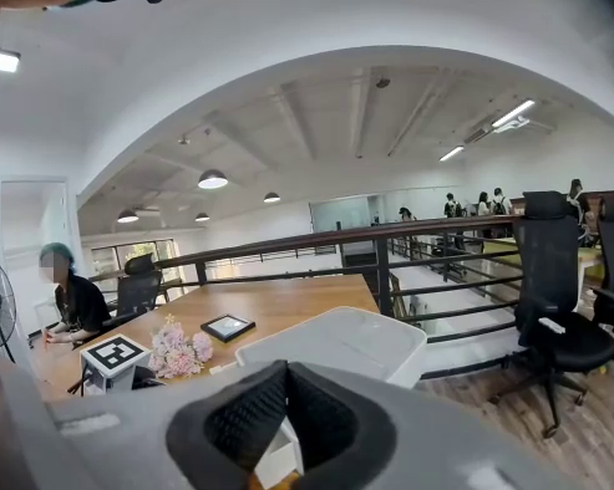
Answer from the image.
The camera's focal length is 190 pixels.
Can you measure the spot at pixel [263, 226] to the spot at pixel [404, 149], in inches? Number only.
178
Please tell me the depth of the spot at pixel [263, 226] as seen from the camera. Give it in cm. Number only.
553
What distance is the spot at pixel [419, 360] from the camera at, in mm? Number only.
236
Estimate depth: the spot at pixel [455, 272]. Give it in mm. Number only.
2321
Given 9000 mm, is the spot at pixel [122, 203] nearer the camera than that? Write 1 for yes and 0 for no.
1
